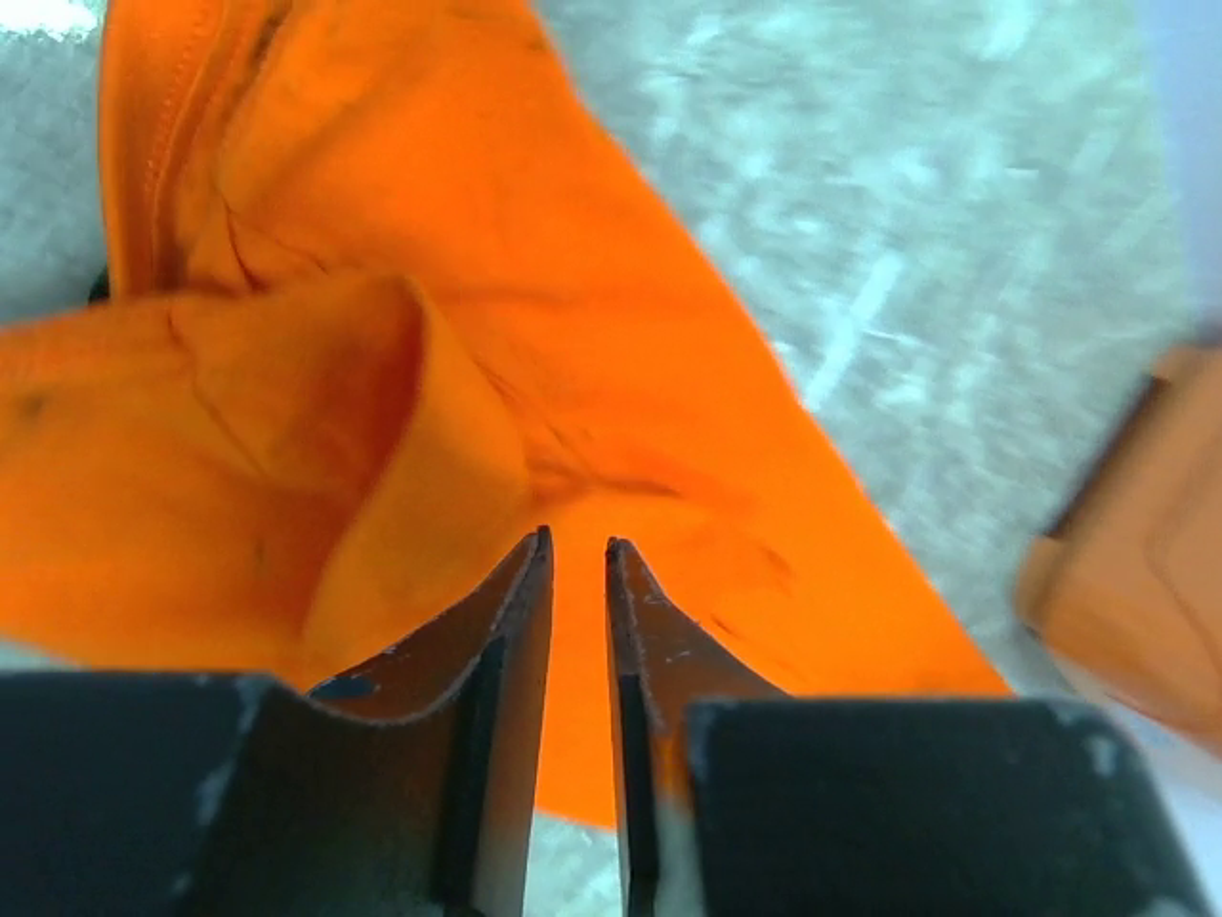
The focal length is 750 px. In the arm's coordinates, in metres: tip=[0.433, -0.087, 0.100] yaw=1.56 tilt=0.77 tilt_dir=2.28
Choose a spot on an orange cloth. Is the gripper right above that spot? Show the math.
Orange cloth: at (409, 329)
Where the gripper would land: (464, 465)
Error right in the picture ≈ -0.009 m
Error up in the picture ≈ 0.035 m
Picture right, in the arm's axes = (cos(yaw), sin(yaw)) = (cos(1.56), sin(1.56)) = (0.011, 1.000)
Picture up, in the arm's axes = (-sin(yaw), cos(yaw)) = (-1.000, 0.011)
Move = error right * picture right + error up * picture up = -0.009 * (0.011, 1.000) + 0.035 * (-1.000, 0.011) = (-0.035, -0.009) m
Goal = tip + move = (0.433, -0.087) + (-0.035, -0.009) = (0.398, -0.096) m
Length of the move = sqrt((-0.035)^2 + (-0.009)^2) = 0.036 m
Lined up (within 0.02 m)? 0.036 >= 0.02, so no
